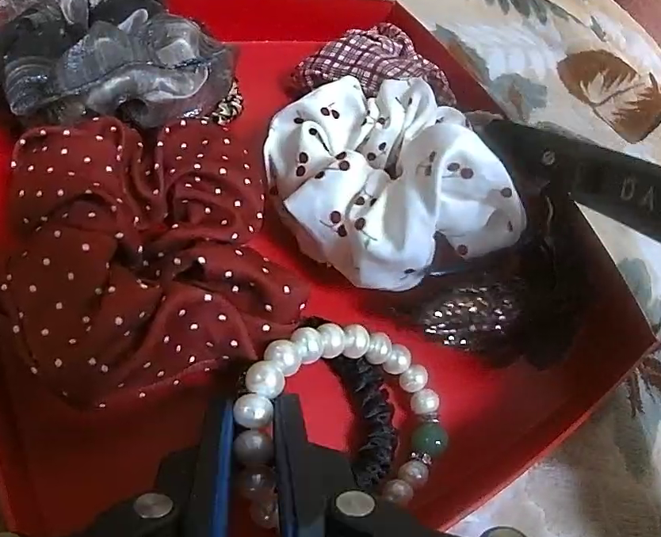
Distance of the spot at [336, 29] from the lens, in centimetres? Roughly 26 cm.
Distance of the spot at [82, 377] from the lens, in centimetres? Roughly 10 cm.
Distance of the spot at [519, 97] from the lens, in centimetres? Roughly 33 cm.
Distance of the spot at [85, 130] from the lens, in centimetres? Roughly 13 cm.
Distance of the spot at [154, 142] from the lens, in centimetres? Roughly 14 cm.
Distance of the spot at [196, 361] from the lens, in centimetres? Roughly 12 cm.
